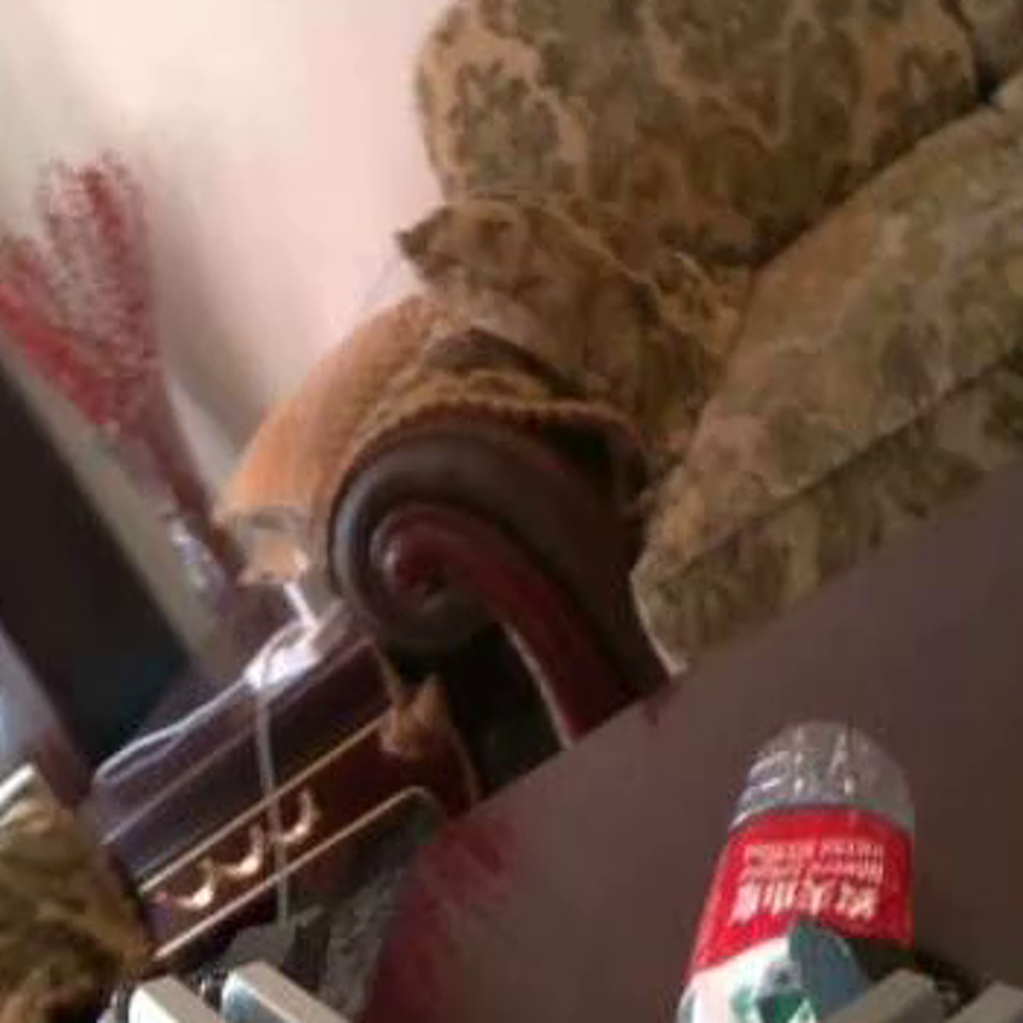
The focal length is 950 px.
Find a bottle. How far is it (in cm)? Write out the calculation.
Position in the image: (816, 843)
Opposite edges: (718, 872), (911, 920)
Span in the image = √((911 − 718)² + (920 − 872)²) = 199 px
Actual span ≈ 6.9 cm
Depth = focal length × actual span / span in the image = 950 × 6.9 / 199 = 32.9 cm
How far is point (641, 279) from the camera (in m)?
1.149
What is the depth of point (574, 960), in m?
0.479
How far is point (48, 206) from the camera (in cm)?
200.0
